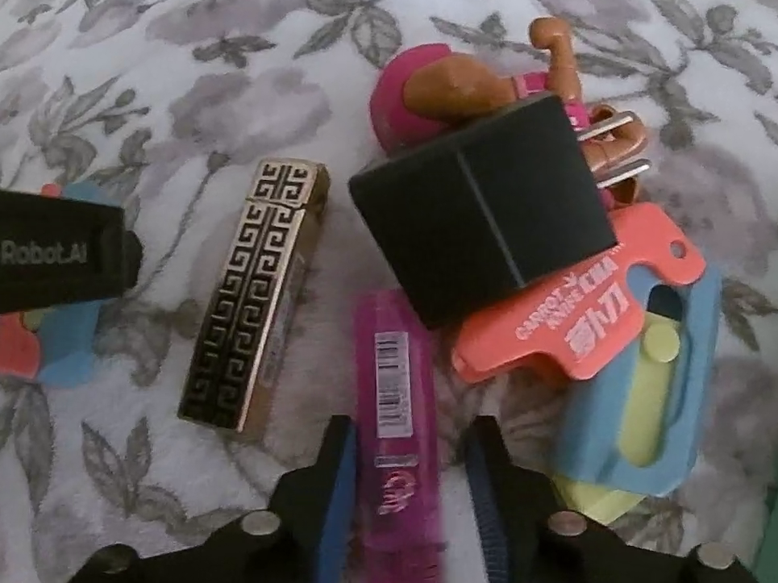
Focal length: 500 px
> If the goal is to get the blue holder @ (588, 454) farther from the photo's vertical midline, should I tap its right or left side?
left
> To spot the blue holder @ (588, 454) near the end of an edge-to-edge sweep of the photo, should the sweep begin at the right or left edge?
left
> Suppose the black cube plug is rotated so it points at the gold patterned bar. Does it then point right or left in the camera's view?
left
